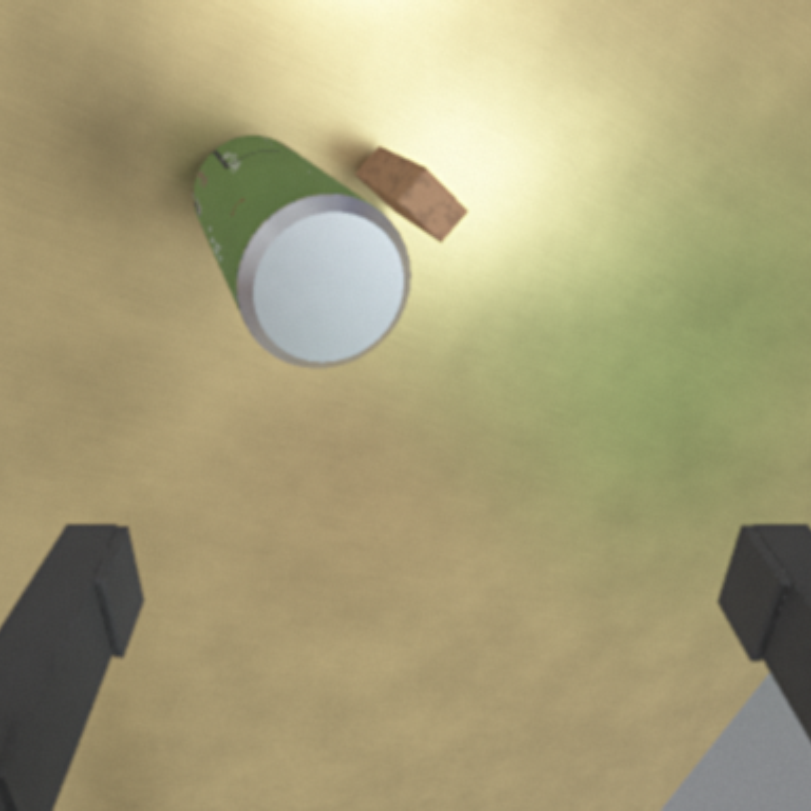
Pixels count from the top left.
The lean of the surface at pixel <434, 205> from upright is 90 deg.
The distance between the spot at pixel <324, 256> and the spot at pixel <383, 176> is 11.7 centimeters.
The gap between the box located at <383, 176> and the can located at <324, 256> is 2.1 centimeters.
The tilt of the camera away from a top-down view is 34 deg.
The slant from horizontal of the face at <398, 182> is 89 deg.
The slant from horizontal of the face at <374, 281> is 0 deg.
